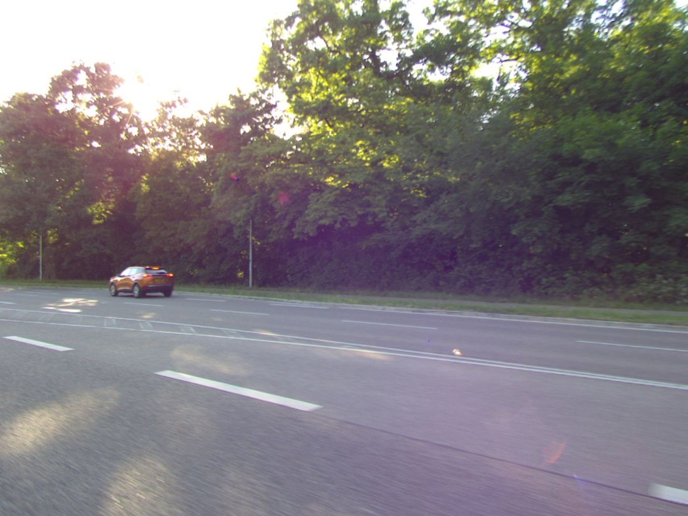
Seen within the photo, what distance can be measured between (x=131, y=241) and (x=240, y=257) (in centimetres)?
1365

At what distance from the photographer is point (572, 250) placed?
66.0 feet

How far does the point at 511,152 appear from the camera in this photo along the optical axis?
1961cm

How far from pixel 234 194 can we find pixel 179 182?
733 cm

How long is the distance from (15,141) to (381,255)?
35.3m

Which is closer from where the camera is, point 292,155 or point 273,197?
point 273,197

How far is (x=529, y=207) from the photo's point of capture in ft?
71.9

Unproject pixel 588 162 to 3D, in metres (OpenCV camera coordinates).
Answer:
(8.45, -3.23, 18.60)

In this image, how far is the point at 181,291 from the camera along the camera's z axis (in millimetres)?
24334

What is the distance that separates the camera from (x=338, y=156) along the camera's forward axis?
2483 centimetres

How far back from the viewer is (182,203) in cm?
3741

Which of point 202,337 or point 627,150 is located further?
point 627,150

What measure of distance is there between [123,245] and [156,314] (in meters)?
29.9

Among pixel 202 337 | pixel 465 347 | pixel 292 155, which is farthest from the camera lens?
pixel 292 155

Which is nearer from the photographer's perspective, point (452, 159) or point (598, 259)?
point (598, 259)

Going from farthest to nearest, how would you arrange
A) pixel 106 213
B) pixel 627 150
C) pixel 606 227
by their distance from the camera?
1. pixel 106 213
2. pixel 606 227
3. pixel 627 150

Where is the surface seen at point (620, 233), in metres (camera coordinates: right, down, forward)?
(9.80, -0.86, 19.09)

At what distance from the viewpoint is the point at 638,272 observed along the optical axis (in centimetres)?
1771

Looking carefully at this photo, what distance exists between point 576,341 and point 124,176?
119 feet

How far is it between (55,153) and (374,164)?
1051 inches

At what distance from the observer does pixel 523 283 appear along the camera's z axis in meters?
21.0

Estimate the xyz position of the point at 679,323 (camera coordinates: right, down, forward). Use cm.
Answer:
(764, 146, 1230)

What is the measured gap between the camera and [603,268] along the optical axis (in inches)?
719
